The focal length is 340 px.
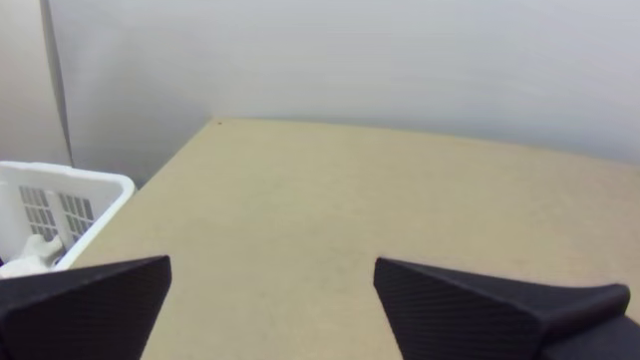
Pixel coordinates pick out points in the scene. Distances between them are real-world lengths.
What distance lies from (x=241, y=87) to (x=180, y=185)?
0.802ft

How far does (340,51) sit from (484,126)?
298 millimetres

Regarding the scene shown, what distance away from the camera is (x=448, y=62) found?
1.758ft

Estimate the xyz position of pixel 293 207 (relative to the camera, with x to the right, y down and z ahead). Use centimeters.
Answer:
(-2.8, 3.0, 37.2)

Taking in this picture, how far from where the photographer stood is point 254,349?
0.218 m

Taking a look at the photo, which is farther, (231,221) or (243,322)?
(231,221)

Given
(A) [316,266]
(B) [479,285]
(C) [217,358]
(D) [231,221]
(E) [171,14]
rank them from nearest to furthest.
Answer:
(B) [479,285], (C) [217,358], (A) [316,266], (D) [231,221], (E) [171,14]

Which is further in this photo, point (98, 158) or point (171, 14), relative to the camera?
point (98, 158)

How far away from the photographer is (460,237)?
337 mm

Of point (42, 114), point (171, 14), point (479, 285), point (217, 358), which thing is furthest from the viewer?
point (42, 114)

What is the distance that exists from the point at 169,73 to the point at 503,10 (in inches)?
23.92

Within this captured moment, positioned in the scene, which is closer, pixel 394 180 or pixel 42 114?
pixel 394 180

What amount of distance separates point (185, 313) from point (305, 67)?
436 mm

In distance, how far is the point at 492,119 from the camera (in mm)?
577

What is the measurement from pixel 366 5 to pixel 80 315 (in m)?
0.552

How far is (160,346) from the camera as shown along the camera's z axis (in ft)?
0.685

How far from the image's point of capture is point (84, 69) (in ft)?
1.861

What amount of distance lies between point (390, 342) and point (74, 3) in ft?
2.516

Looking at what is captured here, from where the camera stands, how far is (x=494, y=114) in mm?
572

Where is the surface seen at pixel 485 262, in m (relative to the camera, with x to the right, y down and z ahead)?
(0.165, 0.079, 0.303)

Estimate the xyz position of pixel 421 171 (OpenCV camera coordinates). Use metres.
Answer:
(0.139, -0.012, 0.456)

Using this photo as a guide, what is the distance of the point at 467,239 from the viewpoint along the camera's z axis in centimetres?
33.4

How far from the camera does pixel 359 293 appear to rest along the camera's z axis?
10.66 inches
